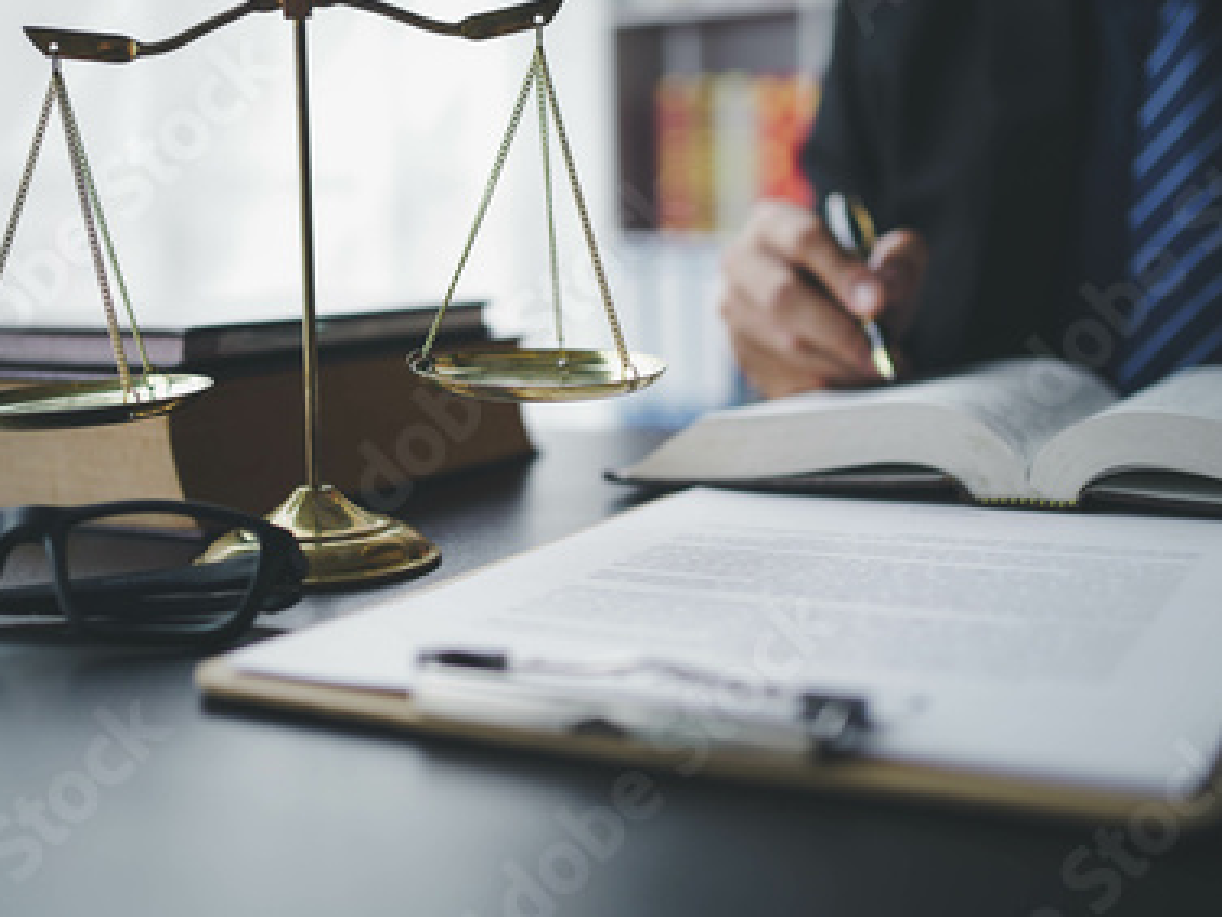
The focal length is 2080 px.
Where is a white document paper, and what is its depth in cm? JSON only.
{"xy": [885, 625], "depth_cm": 46.0}
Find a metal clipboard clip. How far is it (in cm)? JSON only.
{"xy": [635, 704], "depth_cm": 40.5}
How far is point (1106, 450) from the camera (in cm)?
60.2
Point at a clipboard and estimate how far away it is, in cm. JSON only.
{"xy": [820, 765], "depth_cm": 39.3}
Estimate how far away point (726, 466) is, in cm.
65.6
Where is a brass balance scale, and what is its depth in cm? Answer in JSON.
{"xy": [453, 372], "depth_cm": 55.7}
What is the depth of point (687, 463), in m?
0.663
